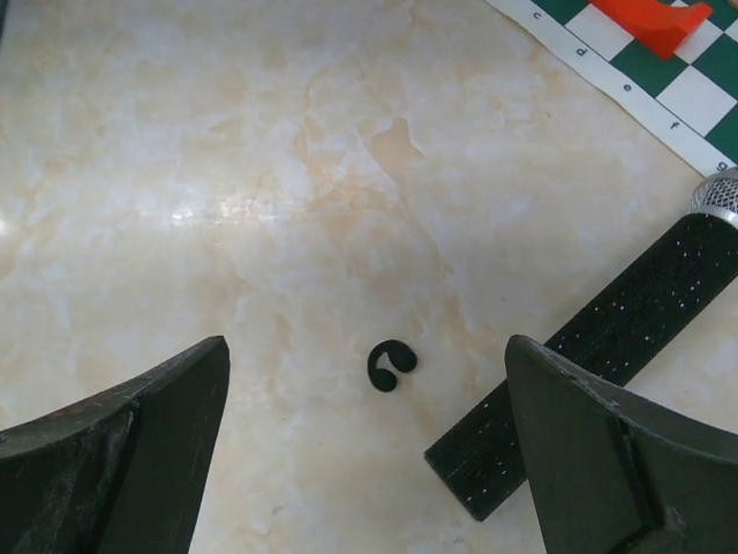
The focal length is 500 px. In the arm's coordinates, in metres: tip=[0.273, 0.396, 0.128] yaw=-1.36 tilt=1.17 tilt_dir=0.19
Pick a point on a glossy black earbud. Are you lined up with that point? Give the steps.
Glossy black earbud: at (403, 357)
Going straight down, the gripper lands at: (358, 385)
Error right in the picture ≈ 0.021 m
Error up in the picture ≈ 0.014 m
Picture right, in the arm's axes = (cos(yaw), sin(yaw)) = (cos(-1.36), sin(-1.36)) = (0.209, -0.978)
Picture up, in the arm's axes = (-sin(yaw), cos(yaw)) = (0.978, 0.209)
Move = error right × picture right + error up × picture up = 0.021 × (0.209, -0.978) + 0.014 × (0.978, 0.209) = (0.018, -0.018) m
New position = tip + move = (0.273, 0.396) + (0.018, -0.018) = (0.291, 0.378) m
Distance to move = √(0.018² + (-0.018)²) = 0.025 m
Lined up (within 0.02 m)? 0.025 ≥ 0.02, so no
